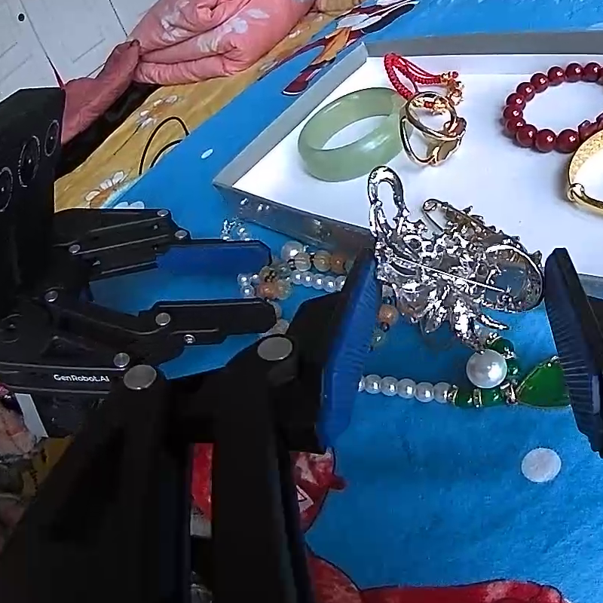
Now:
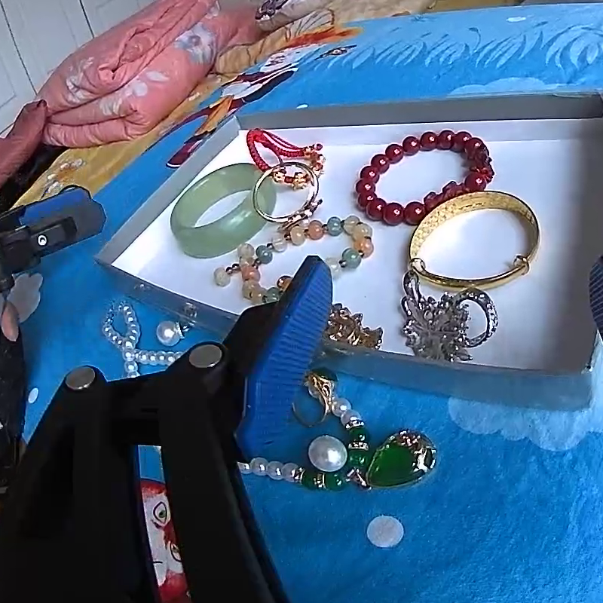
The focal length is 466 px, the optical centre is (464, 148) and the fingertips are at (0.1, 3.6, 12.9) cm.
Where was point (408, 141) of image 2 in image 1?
[554, 71]
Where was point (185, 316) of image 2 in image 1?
[314, 238]
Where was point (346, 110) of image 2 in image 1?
[484, 38]
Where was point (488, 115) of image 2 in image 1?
out of view
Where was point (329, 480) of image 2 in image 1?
[486, 397]
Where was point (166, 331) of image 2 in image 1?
[292, 251]
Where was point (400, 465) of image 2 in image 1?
[556, 387]
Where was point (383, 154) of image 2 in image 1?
[528, 82]
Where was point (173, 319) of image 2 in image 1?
[300, 240]
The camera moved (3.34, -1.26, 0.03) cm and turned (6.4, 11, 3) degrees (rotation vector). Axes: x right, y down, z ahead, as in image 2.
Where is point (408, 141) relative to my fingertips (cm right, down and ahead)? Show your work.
Match in image 1: (554, 71)
Lens distortion: small
Corrected for the turn = (554, 71) rotated by (-6.4, -11, -3) degrees = (460, 123)
Shift in x = 460 - 408 = 52 px
Pixels from centre = 460 - 464 = -4 px
Depth = (focal length × move right - pixels from centre × move ahead) / shift = (466 × 3.34 - (-4) × 0.03) / 52 = (1556.44 - (-0.12)) / 52 = 1556.56 / 52 = 29.9 cm
Right of the camera = (x - centre x) × depth / focal length = (408 - 464) × 29.9 / 466 = -3.6 cm
Down from the camera = (y - centre y) × depth / focal length = (141 - 148) × 29.9 / 466 = -0.4 cm
Offset = (right, down, depth) - fingertips = (-3.6, -0.4, 29.9) - (0.1, 3.6, 12.9) = (-3.7, -4.0, 17.0) cm
Between the fingers? no
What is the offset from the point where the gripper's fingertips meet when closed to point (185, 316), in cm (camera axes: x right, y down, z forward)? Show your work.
Match in image 1: (314, 238)
Lens distortion: too large to triangulate
Depth ≈ 19.9 cm
Right of the camera ≈ -14.5 cm
Down from the camera ≈ 8.7 cm
Offset = (right, down, depth) - fingertips = (-14.5, 8.7, 19.9) - (0.1, 3.6, 12.9) = (-14.6, 5.1, 7.0) cm
Between the fingers? no
